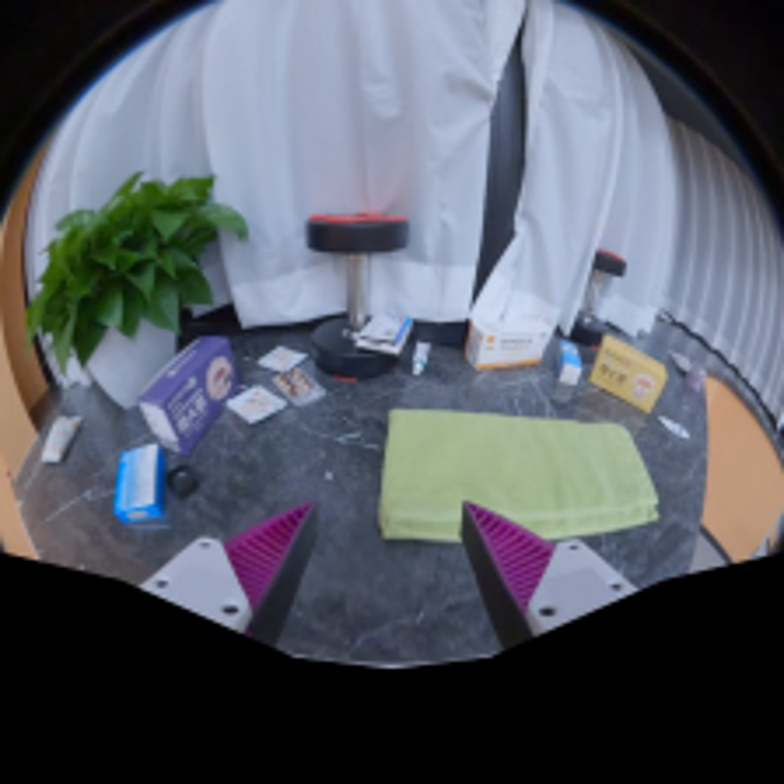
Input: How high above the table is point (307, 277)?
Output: ~0.141 meters
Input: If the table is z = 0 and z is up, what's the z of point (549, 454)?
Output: ~0.024 meters
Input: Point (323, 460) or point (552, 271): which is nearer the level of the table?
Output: Point (323, 460)
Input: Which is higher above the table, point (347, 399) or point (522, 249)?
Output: Point (522, 249)
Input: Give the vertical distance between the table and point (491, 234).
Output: ~0.247 meters
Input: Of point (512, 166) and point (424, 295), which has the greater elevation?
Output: Point (512, 166)
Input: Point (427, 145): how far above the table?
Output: ~0.390 meters
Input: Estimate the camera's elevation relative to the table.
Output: ~0.295 meters
